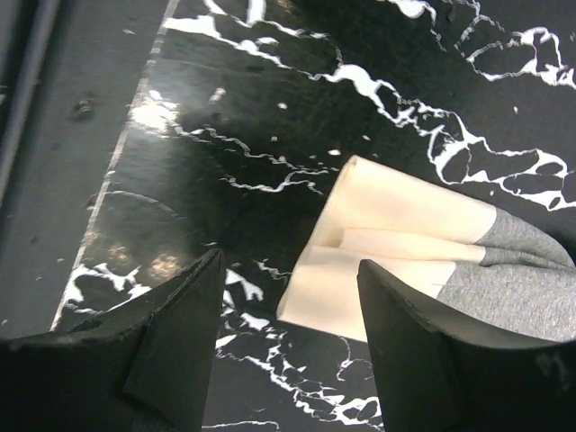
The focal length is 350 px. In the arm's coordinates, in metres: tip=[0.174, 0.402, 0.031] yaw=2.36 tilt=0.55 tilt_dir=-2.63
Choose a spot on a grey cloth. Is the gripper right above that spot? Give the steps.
Grey cloth: at (520, 290)
Going straight down, the gripper lands at: (281, 247)
Offset right in the image ≈ 0.122 m
Offset up in the image ≈ -0.028 m
Image right, in the arm's axes = (cos(yaw), sin(yaw)) = (cos(2.36), sin(2.36)) = (-0.710, 0.704)
Image up, in the arm's axes = (-sin(yaw), cos(yaw)) = (-0.704, -0.710)
Move = offset right * image right + offset up * image up = 0.122 * (-0.710, 0.704) + (-0.028) * (-0.704, -0.710) = (-0.067, 0.106) m
Goal = tip + move = (0.174, 0.402) + (-0.067, 0.106) = (0.107, 0.508) m
Distance to move = sqrt((-0.067)^2 + 0.106^2) = 0.125 m
Lined up (within 0.02 m)? 0.125 >= 0.02, so no
